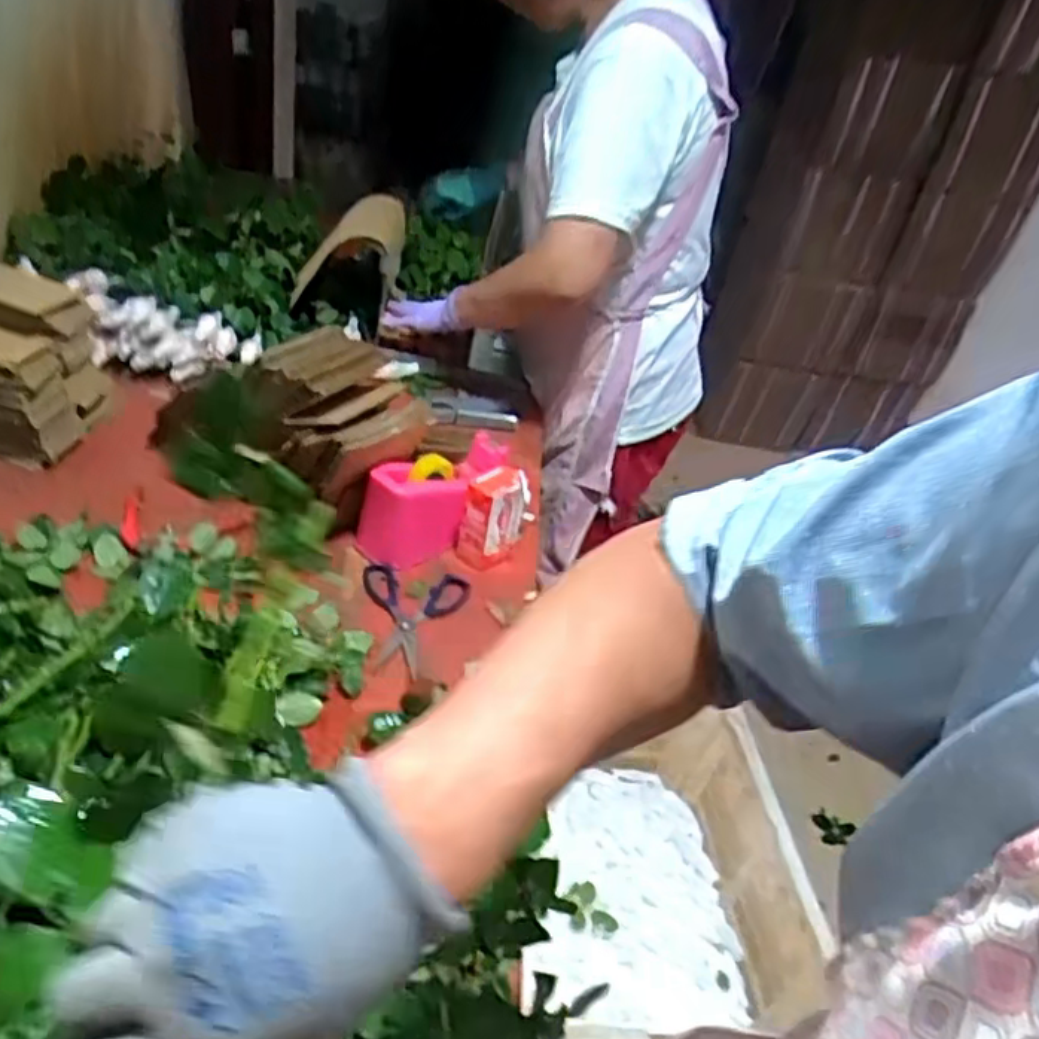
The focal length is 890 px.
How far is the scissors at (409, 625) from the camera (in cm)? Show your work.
Edges: (366, 562), (417, 678)
Actual size parallel to the image plane: about 13.9 cm
Size in pixels = sqrt((417 - 366)^2 + (678 - 562)^2) = 127 px
Depth = focal length * actual size / size in pixels = 890 * 13.9 / 127 = 97.4 cm
